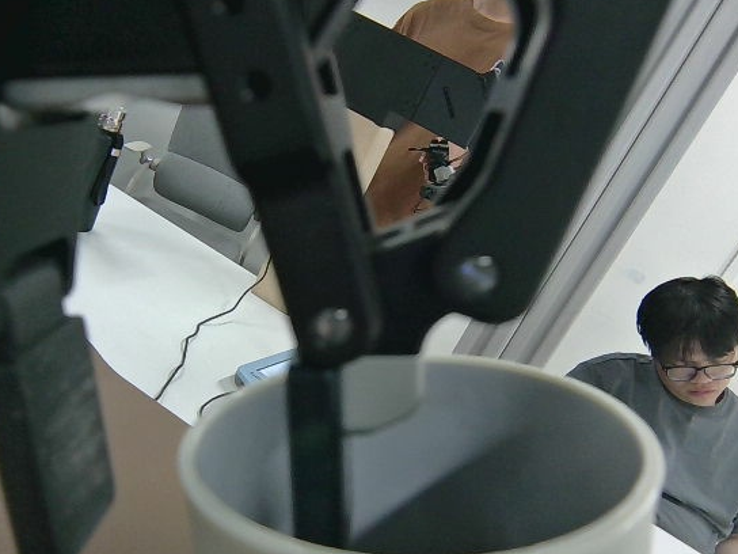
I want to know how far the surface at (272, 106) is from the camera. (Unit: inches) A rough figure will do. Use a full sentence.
The surface at (272, 106) sits 3 in from the camera.
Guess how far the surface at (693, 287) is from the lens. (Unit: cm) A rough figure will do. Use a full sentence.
The estimated depth of the surface at (693, 287) from the camera is 134 cm.
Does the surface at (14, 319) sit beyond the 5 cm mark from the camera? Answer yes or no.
Yes.
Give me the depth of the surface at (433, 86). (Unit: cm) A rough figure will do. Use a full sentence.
Seen from the camera, the surface at (433, 86) lies at a depth of 107 cm.
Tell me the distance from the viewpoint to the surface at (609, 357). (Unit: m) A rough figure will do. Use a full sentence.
The distance between the lens and the surface at (609, 357) is 1.47 m.
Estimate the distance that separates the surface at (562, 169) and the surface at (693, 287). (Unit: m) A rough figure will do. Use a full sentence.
The estimated distance from the surface at (693, 287) to the surface at (562, 169) is 1.42 m.
